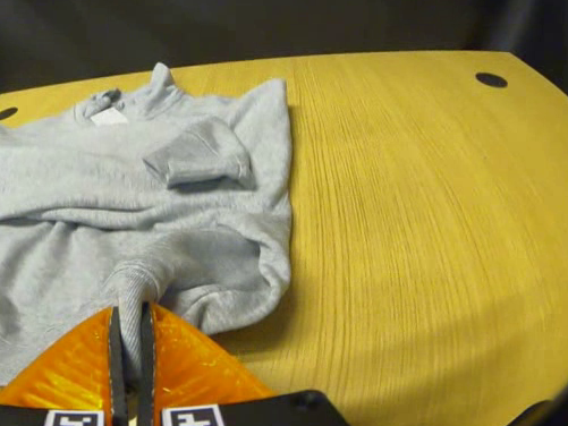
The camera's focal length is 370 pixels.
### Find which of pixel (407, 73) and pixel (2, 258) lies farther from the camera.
Pixel (407, 73).

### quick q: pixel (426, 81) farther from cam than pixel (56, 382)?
Yep.

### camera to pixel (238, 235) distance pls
Approx. 242 mm.

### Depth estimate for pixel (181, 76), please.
Approx. 578 mm.

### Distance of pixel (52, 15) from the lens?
Approx. 483 mm.

